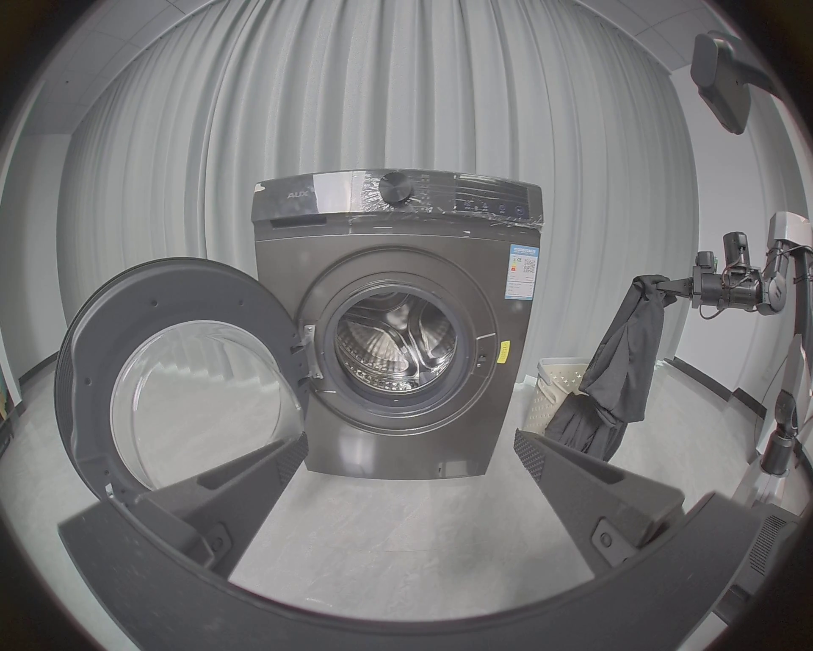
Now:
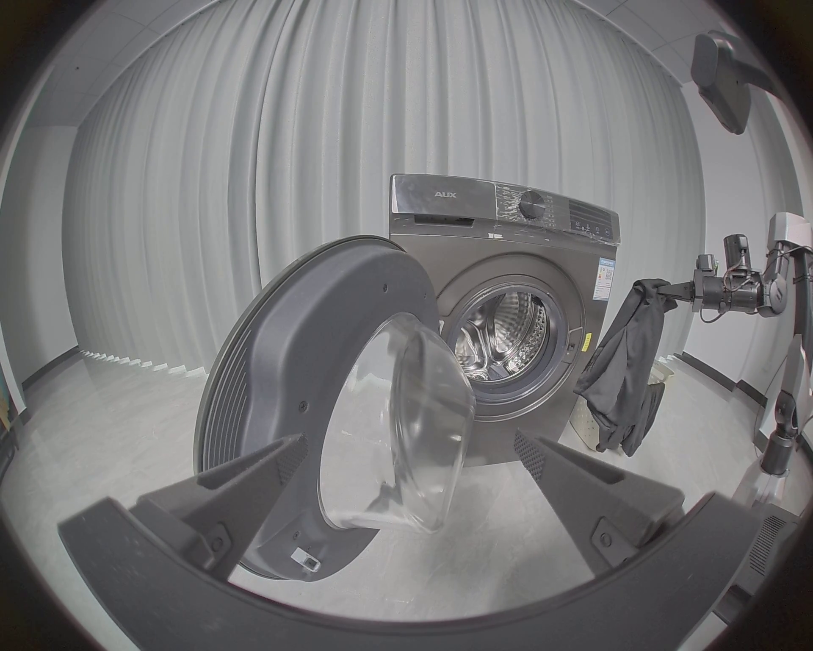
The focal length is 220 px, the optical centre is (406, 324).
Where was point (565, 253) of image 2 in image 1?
[451, 241]
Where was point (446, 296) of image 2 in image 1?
[313, 299]
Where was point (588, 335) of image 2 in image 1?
[505, 343]
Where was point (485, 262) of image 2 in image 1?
[348, 261]
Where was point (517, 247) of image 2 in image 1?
[382, 240]
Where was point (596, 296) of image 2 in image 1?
[510, 295]
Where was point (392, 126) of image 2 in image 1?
[325, 127]
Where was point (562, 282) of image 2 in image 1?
[455, 278]
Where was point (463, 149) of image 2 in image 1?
[398, 143]
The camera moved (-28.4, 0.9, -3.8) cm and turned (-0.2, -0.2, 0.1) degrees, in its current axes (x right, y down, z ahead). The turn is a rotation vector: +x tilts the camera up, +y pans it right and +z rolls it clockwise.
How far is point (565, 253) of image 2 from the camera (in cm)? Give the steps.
Same point in image 1: (451, 241)
Lens distortion: too large to triangulate
Estimated depth ≈ 43.1 cm
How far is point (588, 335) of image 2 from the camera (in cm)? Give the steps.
Same point in image 1: (505, 343)
Lens distortion: too large to triangulate
Estimated depth ≈ 50.1 cm
